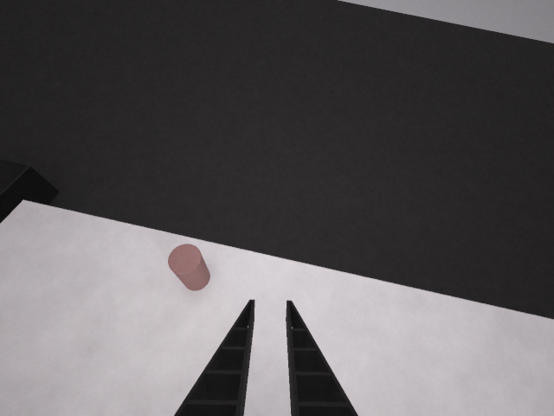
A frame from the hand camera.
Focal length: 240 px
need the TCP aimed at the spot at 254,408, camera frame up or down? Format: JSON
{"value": "down"}

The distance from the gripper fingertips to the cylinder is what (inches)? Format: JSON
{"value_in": 6.1}

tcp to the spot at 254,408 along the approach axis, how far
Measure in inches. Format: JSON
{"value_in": 2.7}

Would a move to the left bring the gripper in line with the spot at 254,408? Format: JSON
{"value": true}

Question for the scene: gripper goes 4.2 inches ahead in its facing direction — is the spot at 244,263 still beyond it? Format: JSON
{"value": true}

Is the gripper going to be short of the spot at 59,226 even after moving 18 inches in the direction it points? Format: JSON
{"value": false}

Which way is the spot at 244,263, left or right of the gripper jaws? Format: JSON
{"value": "left"}

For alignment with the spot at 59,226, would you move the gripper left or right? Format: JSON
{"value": "left"}

